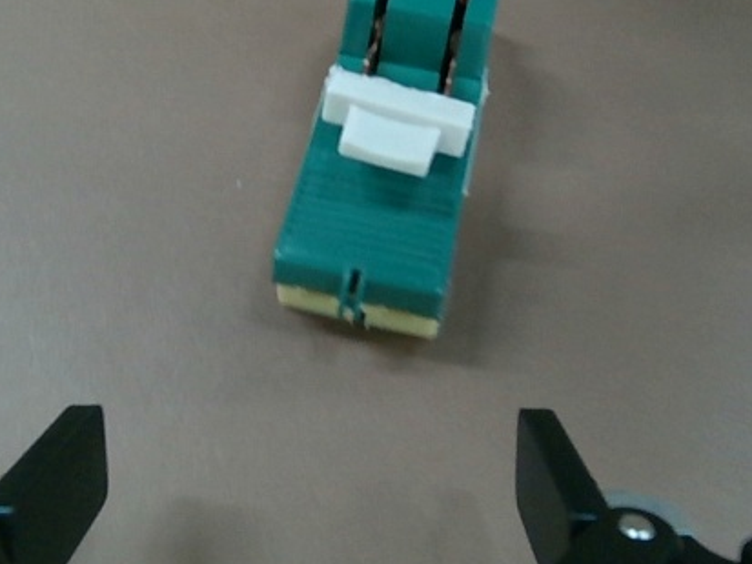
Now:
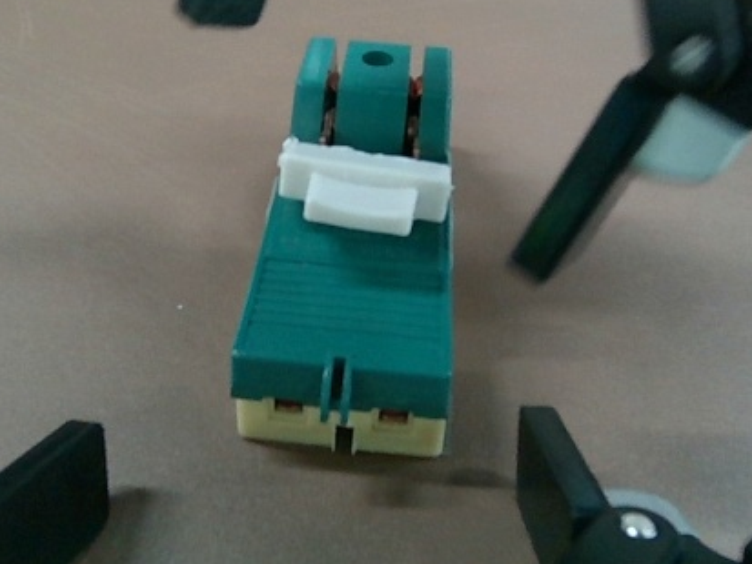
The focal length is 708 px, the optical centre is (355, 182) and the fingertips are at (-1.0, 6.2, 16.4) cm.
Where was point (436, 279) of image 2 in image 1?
[447, 205]
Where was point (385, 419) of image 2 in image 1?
[391, 311]
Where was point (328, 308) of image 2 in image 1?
[353, 224]
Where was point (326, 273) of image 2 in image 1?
[355, 191]
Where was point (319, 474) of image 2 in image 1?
[338, 339]
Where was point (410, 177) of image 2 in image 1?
[436, 118]
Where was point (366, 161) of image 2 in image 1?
[400, 96]
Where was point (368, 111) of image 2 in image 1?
[413, 29]
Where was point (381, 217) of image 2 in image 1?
[403, 160]
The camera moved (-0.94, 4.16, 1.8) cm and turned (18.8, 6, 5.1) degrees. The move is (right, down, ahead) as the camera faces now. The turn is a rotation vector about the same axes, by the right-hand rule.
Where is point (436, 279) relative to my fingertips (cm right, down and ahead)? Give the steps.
In image 1: (447, 205)
Lens distortion: small
Corrected for the turn = (447, 205) rotated by (-18.8, -6, -5.1) degrees = (388, 442)
Disparity in y = 442 − 279 = 163 px
Pixels from centre = 442 − 182 = 260 px
Depth = (focal length × move down − pixels from centre × move ahead) / disparity = (708 × 4.16 − 260 × 1.8) / 163 = (2945.28 − 468) / 163 = 2477.28 / 163 = 15.2 cm
Right of the camera = (x − centre x) × depth / focal length = (436 − 355) × 15.2 / 708 = 1.7 cm
Down from the camera = (y − centre y) × depth / focal length = (279 − 182) × 15.2 / 708 = 2.1 cm
From the fingertips = (right, down, depth) − fingertips = (1.7, 2.1, 15.2) − (-1.0, 6.2, 16.4) = (2.7, -4.1, -1.2) cm
Between the fingers? no
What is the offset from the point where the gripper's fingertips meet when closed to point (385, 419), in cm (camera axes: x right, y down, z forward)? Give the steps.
In image 1: (391, 311)
Lens distortion: small
Corrected for the turn = (391, 311) rotated by (-18.8, -6, -5.1) degrees = (340, 575)
Disparity in y = 575 − 419 = 156 px
Pixels from centre = 575 − 182 = 393 px
Depth = (focal length × move down − pixels from centre × move ahead) / disparity = (708 × 4.16 − 393 × 1.8) / 156 = (2945.28 − 707.4) / 156 = 2237.88 / 156 = 14.3 cm
Right of the camera = (x − centre x) × depth / focal length = (385 − 355) × 14.3 / 708 = 0.6 cm
Down from the camera = (y − centre y) × depth / focal length = (419 − 182) × 14.3 / 708 = 4.8 cm
From the fingertips = (right, down, depth) − fingertips = (0.6, 4.8, 14.3) − (-1.0, 6.2, 16.4) = (1.6, -1.4, -2.1) cm
Between the fingers? maybe
